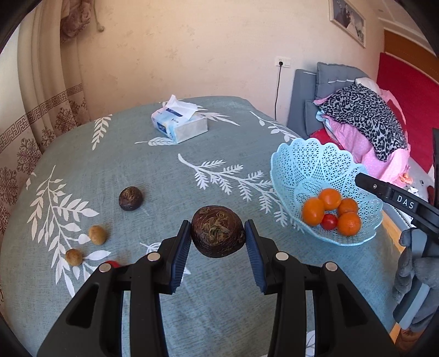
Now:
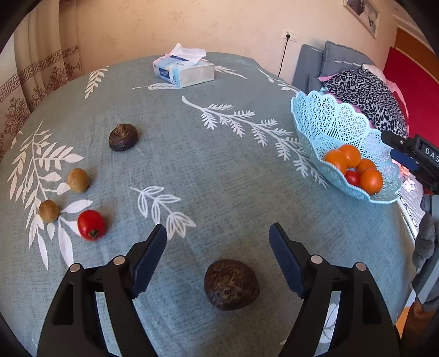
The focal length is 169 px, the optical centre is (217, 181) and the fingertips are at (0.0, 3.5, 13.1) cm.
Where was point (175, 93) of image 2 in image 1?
[172, 150]
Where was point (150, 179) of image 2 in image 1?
[155, 236]
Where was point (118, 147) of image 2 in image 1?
[127, 208]
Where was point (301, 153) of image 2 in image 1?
[282, 204]
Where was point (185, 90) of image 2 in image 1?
[181, 146]
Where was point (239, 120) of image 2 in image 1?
[227, 177]
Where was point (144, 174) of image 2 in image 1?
[150, 232]
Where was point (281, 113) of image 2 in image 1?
[268, 162]
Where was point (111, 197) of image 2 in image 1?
[125, 249]
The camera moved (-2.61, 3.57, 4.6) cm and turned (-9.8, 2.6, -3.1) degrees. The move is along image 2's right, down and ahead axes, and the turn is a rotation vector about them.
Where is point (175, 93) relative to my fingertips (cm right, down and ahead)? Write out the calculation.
In image 1: (172, 150)
Lens distortion: too large to triangulate
Depth: about 27.8 cm
Right of the camera: about -7.9 cm
Down from the camera: about -16.4 cm
Offset = (right, down, depth) - fingertips = (-7.9, -16.4, 27.8) - (0.0, 3.5, 13.1) = (-7.9, -19.9, 14.7) cm
Would closing now pinch that exact spot? no
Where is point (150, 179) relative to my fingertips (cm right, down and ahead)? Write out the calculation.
In image 1: (155, 236)
Lens distortion: too large to triangulate
Depth: about 16.8 cm
Right of the camera: about -7.1 cm
Down from the camera: about -0.2 cm
Offset = (right, down, depth) - fingertips = (-7.1, -0.2, 16.8) - (0.0, 3.5, 13.1) = (-7.1, -3.7, 3.7) cm
Would closing now pinch that exact spot? no
